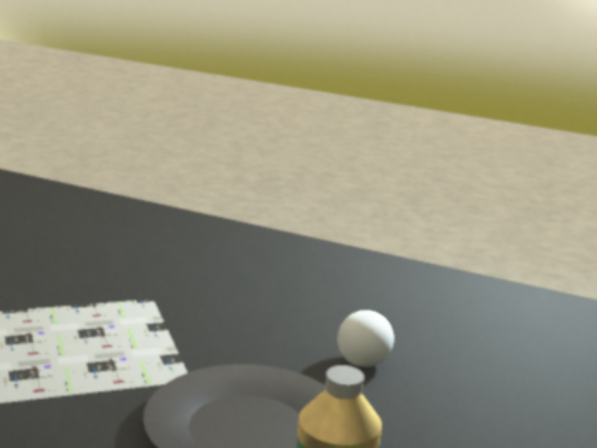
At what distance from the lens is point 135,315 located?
108.8 cm

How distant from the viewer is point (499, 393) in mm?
976

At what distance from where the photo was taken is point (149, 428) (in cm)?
83.2

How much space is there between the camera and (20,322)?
1048mm

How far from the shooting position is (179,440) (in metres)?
0.83

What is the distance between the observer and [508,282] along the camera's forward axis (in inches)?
50.37

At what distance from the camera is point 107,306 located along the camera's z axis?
3.624ft

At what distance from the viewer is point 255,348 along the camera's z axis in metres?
1.03
